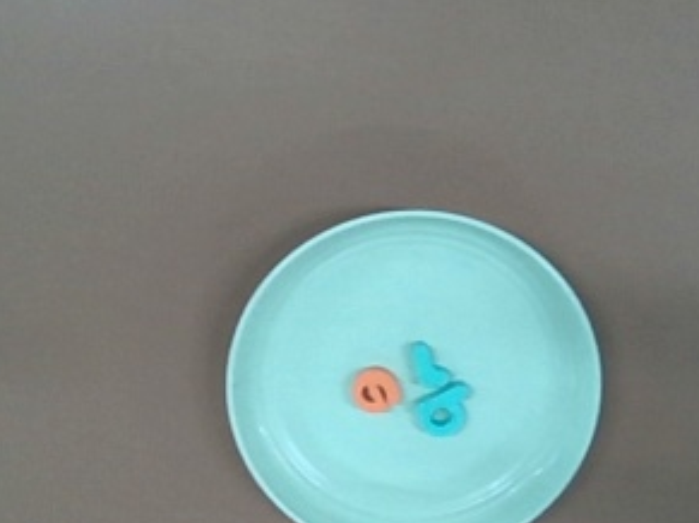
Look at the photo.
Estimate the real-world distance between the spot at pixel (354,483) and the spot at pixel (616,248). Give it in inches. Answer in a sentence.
As the crow flies, the spot at pixel (354,483) to the spot at pixel (616,248) is 7.6 inches.
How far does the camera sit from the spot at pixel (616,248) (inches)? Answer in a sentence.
The spot at pixel (616,248) lies at roughly 19.5 inches from the camera.
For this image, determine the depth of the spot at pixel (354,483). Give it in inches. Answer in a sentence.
The camera's distance to the spot at pixel (354,483) comes out to 20.6 inches.
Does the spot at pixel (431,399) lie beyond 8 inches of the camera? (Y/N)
Y
